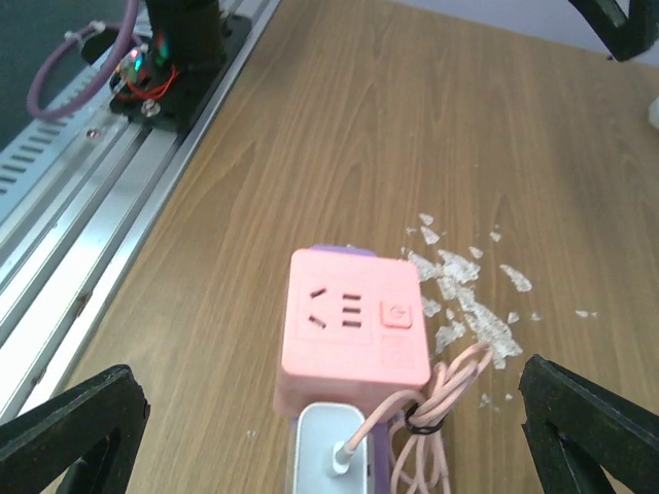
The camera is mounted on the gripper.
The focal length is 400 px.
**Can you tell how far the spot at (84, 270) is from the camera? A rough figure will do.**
About 26 cm.

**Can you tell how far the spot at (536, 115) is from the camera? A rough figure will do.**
About 44 cm.

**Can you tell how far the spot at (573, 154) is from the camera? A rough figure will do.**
About 41 cm.

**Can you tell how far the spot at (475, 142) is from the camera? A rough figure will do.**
About 39 cm.

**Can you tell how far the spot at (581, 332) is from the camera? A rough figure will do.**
About 29 cm.

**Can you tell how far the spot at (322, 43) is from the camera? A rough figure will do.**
About 46 cm.

